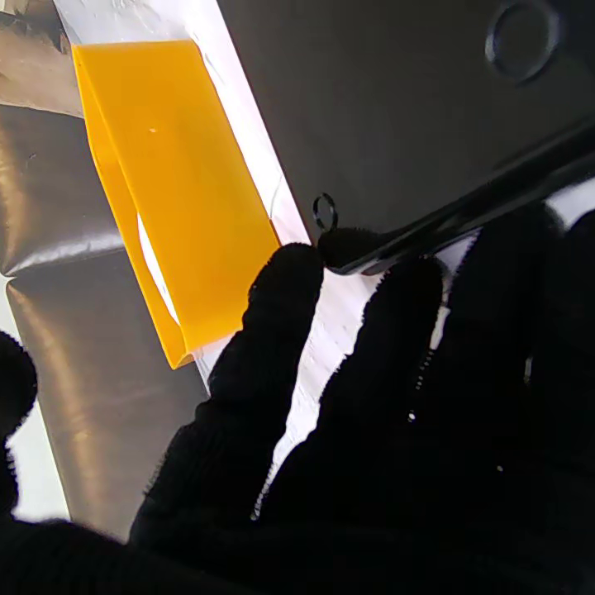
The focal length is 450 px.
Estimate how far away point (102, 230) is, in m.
0.611
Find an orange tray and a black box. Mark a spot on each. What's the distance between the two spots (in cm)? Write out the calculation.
Orange tray: at (181, 207), depth: about 20.7 cm
Black box: at (412, 107), depth: about 12.2 cm
Offset across the image: about 8.1 cm
Depth offset = 20.7 - 12.2 = 8.5 cm
Total distance = sqrt(offset across the image^2 + depth offset^2) = sqrt(8.1^2 + 8.5^2) = 11.7 cm
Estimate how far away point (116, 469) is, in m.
0.521
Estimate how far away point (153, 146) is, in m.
0.210
